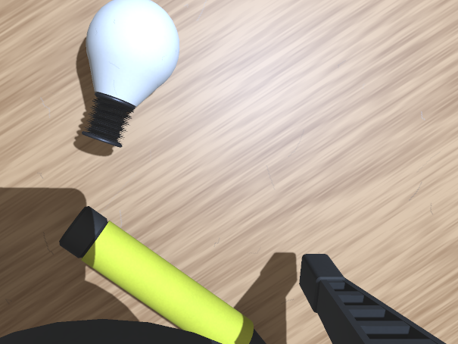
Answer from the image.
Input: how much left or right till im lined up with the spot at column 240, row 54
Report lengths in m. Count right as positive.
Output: +0.033
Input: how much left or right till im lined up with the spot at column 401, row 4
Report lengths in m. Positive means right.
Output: +0.093
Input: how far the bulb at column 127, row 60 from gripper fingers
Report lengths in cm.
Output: 6.8
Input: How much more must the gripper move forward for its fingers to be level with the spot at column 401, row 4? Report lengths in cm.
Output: 3.9
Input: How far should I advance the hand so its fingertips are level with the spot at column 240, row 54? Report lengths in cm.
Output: 3.0
